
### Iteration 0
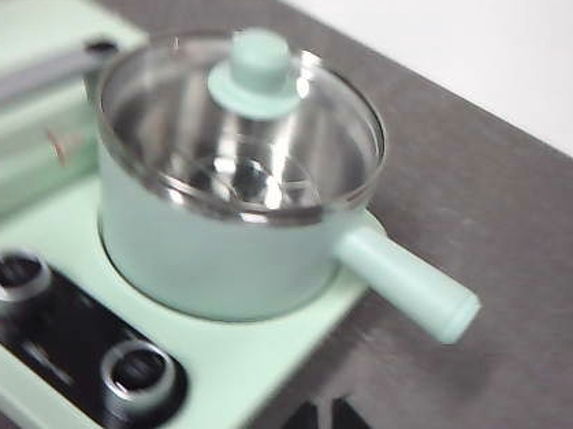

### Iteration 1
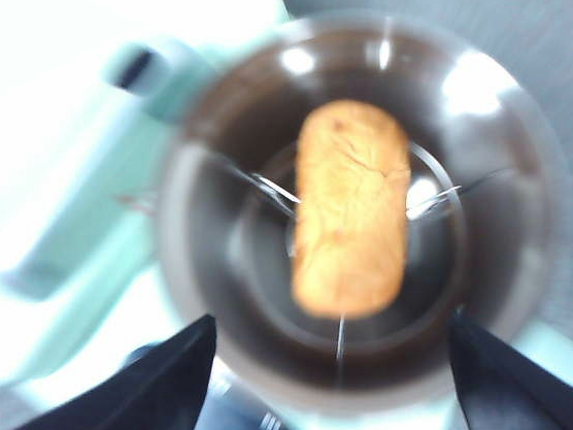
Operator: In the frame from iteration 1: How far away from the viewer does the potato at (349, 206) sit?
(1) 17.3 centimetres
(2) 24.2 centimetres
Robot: 1
